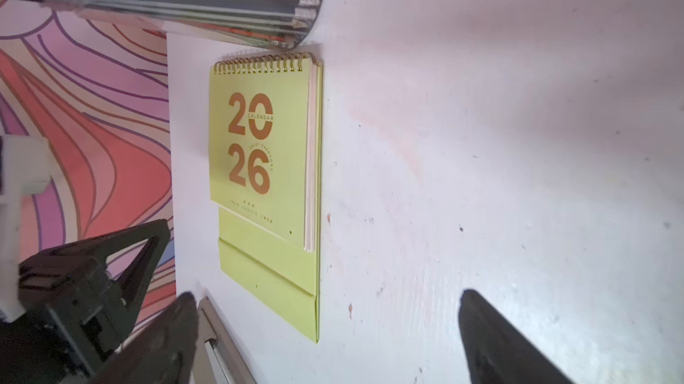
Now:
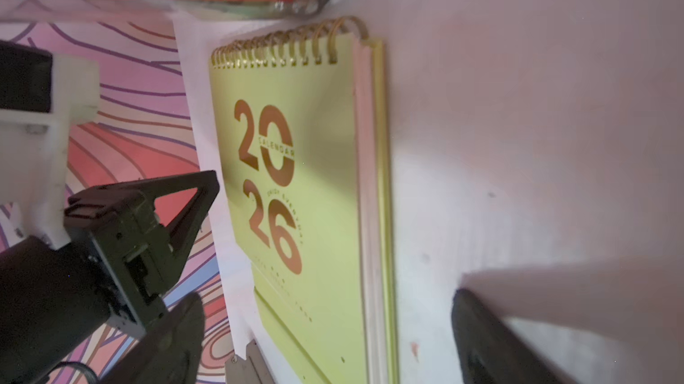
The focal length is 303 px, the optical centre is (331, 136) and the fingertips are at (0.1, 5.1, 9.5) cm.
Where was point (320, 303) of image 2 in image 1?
[280, 208]
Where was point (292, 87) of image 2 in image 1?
[277, 82]
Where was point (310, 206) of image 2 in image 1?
[280, 146]
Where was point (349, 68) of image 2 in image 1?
[307, 73]
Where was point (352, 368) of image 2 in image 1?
[295, 234]
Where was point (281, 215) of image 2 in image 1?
[259, 158]
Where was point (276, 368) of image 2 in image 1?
[226, 307]
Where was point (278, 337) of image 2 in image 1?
[236, 267]
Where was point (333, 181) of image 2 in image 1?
[296, 127]
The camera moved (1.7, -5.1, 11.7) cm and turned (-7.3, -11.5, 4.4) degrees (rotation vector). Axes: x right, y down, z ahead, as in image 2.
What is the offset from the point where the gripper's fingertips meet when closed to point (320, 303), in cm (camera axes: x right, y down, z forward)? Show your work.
Match in image 1: (280, 208)
Lens distortion: small
Without the rotation = (280, 208) rotated by (7.3, 11.5, -4.4) degrees = (346, 169)
Parallax in y = 169 - 303 = -134 px
Pixels from centre = 169 - 136 = 33 px
Depth = (focal length × move down - pixels from centre × move ahead) / parallax = (303 × (-5.1) - 33 × 11.7) / (-134) = (-1545.3 - 386.1) / (-134) = -1931.4 / (-134) = 14.4 cm
Right of the camera ≈ -0.5 cm
Down from the camera ≈ 7.4 cm
From the fingertips = (right, down, depth) - fingertips = (-0.5, 7.4, 14.4) - (0.1, 5.1, 9.5) = (-0.6, 2.3, 4.9) cm
If I closed now, would that point be between the fingertips? no
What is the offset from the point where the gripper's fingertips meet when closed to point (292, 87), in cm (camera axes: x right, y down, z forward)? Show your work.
Match in image 1: (277, 82)
Lens distortion: small, but non-square pixels can throw off triangulation
Depth ≈ 12.8 cm
Right of the camera ≈ -1.6 cm
Down from the camera ≈ -1.9 cm
From the fingertips = (right, down, depth) - fingertips = (-1.6, -1.9, 12.8) - (0.1, 5.1, 9.5) = (-1.7, -7.0, 3.3) cm
If I closed now, would that point be between the fingertips? no
